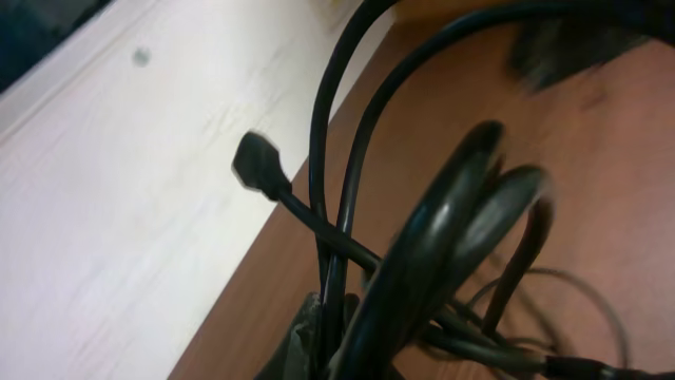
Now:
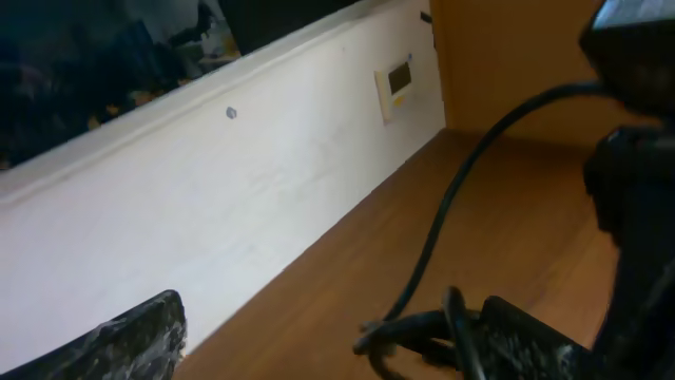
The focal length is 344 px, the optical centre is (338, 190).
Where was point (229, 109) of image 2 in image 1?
[139, 50]
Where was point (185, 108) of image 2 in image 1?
[80, 62]
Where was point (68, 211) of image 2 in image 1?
out of view
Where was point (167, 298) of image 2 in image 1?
on the gripper
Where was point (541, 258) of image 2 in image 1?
[530, 120]
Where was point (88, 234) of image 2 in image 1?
[21, 242]
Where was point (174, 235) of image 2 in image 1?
[130, 215]
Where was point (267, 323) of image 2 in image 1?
[266, 275]
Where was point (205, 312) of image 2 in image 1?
[198, 285]
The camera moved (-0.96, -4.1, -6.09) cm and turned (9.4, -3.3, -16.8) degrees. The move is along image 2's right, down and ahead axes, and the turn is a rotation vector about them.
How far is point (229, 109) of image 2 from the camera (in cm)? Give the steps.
Same point in image 1: (139, 50)
Lens distortion: small
Without the rotation = (139, 50) rotated by (-9.4, 3.3, 16.8) degrees = (212, 71)
Disparity in y = 71 - 109 = -38 px
Pixels from centre = 71 - 190 = -119 px
Depth = (focal length * move down - pixels from centre * move ahead) / disparity = (344 * (-4.1) - (-119) * (-6.09)) / (-38) = (-1410.4 - 724.71) / (-38) = -2135.11 / (-38) = 56.2 cm
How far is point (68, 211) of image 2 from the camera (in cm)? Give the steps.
Same point in image 1: out of view, so can't triangulate
Depth ~ 44.2 cm
